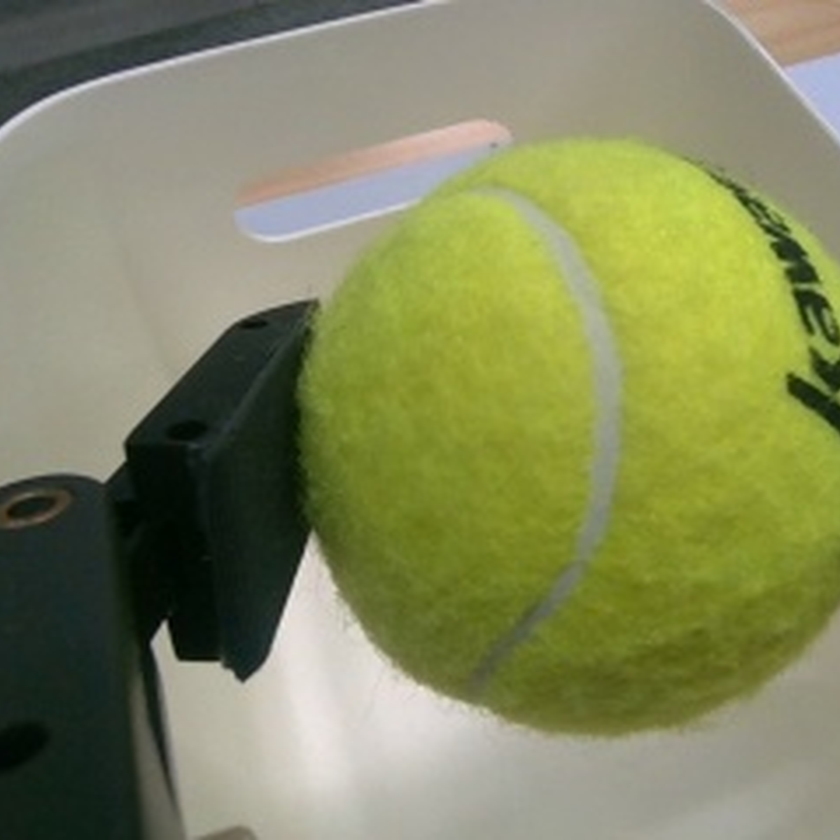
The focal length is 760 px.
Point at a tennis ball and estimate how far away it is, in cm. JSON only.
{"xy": [596, 393], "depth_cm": 7.2}
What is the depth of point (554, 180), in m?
0.082
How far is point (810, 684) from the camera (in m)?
0.243
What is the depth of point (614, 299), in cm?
7.4
